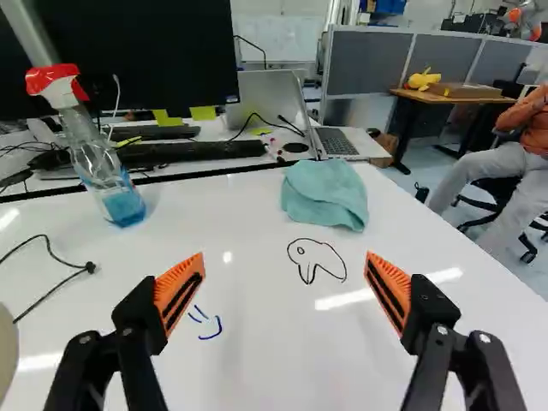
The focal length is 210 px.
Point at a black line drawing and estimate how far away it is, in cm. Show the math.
Pixel: (311, 254)
Edges: (293, 262), (340, 258)
Span in pixels = sqrt((340 - 293)^2 + (262 - 258)^2) = 47 px
Physical span ≈ 8.0 cm
Distance = focal length * physical span / span in pixels = 210 * 8.0 / 47 = 35.7 cm
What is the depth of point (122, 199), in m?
0.360
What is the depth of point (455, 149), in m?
2.698
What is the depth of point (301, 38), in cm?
422.2
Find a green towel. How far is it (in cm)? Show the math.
Pixel: (322, 192)
Edges: (283, 184), (366, 198)
Span in pixels = sqrt((366 - 283)^2 + (198 - 184)^2) = 84 px
Physical span ≈ 18.6 cm
Distance = focal length * physical span / span in pixels = 210 * 18.6 / 84 = 46.5 cm
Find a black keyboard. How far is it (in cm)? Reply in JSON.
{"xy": [135, 154], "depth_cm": 58.5}
